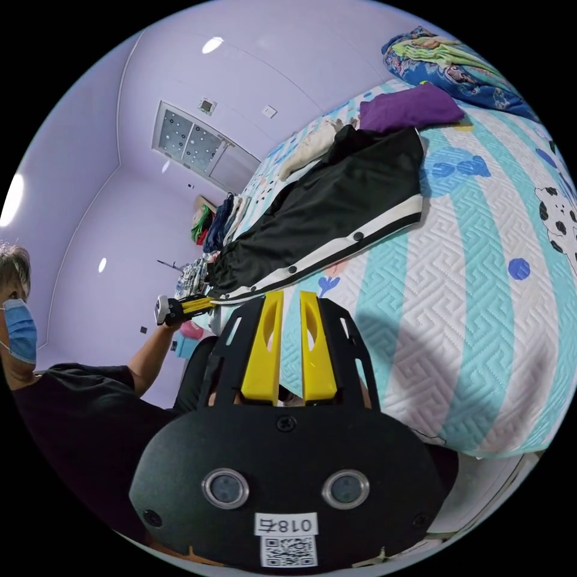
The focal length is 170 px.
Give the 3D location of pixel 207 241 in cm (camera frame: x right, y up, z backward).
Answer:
(-47.0, 29.7, -87.8)

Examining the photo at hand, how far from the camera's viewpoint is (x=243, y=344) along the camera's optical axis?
78 mm

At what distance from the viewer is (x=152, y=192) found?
179.9 cm

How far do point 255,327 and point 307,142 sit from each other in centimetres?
65.9

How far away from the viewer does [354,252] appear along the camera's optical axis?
0.726 feet

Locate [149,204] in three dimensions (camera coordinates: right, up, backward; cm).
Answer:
(-208.2, 134.2, -180.3)

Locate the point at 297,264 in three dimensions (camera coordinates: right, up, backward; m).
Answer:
(0.015, 0.052, -0.295)

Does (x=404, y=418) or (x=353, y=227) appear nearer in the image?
(x=404, y=418)

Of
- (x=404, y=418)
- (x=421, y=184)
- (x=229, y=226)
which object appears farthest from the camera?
(x=229, y=226)

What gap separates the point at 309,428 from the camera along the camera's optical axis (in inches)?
1.70

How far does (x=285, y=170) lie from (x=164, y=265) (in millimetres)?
2344

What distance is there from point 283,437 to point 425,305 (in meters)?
0.17

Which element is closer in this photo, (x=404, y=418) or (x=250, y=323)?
(x=250, y=323)

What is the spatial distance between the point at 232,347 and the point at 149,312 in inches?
105.65

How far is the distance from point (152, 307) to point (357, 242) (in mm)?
2672

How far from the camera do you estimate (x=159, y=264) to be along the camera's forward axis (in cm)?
198.6

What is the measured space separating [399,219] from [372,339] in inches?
5.92

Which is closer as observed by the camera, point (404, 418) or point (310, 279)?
point (404, 418)

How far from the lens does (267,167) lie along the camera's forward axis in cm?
102.8

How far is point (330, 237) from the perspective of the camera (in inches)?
10.29

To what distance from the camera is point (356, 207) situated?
0.770 feet

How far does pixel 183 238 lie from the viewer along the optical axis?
2179mm

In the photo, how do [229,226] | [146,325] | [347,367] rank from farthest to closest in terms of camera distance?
[146,325]
[229,226]
[347,367]
